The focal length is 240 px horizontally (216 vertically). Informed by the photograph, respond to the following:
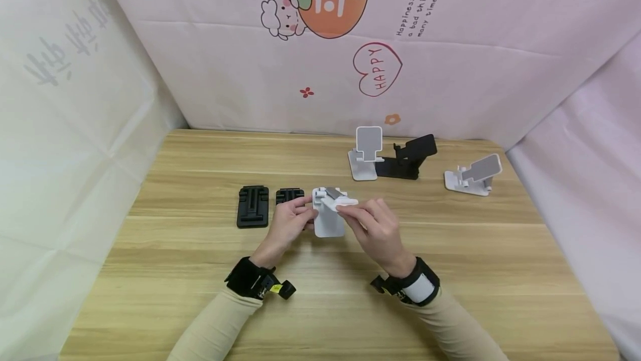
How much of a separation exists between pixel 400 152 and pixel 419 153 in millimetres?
47

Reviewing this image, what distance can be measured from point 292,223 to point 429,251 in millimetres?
332

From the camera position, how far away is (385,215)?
14.19 inches

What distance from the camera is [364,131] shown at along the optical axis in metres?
0.59

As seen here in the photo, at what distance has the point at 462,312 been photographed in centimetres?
38.3

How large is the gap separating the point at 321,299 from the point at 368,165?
1.262 ft

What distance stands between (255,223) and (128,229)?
0.922 ft

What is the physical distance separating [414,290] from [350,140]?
1.631 ft

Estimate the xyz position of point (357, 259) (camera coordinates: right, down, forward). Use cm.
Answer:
(8.0, 19.3, 53.1)

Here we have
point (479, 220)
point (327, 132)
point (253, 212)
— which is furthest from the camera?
point (327, 132)

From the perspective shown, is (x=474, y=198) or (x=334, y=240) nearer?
(x=334, y=240)

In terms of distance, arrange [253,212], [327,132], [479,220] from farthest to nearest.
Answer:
[327,132] > [479,220] > [253,212]

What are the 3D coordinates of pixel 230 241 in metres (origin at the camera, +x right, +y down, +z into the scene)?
(-0.197, 0.148, 0.521)

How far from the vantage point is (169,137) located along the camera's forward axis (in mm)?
681

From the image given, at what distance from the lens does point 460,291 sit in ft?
1.63

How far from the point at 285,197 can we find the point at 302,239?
0.385 feet

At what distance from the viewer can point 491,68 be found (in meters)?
0.56

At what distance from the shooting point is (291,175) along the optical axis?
63.5 centimetres

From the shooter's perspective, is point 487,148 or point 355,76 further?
point 487,148

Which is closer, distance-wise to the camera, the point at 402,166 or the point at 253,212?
the point at 253,212

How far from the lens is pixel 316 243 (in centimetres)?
53.8

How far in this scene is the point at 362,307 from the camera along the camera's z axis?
0.48 m

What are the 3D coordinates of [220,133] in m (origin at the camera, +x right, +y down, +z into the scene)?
(-0.301, -0.155, 0.711)
